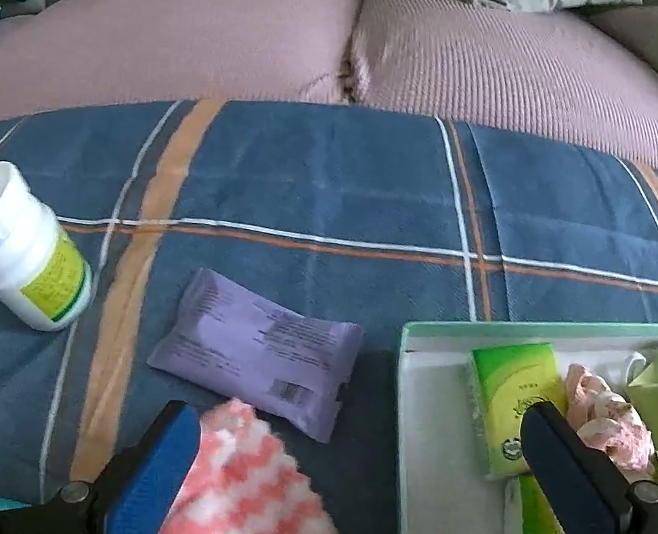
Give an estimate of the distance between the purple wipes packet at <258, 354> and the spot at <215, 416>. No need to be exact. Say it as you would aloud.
Four centimetres.
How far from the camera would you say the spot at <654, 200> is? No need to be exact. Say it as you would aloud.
Thirty centimetres.
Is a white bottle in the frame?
Yep.
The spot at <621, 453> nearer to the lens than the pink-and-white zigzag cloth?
Yep.
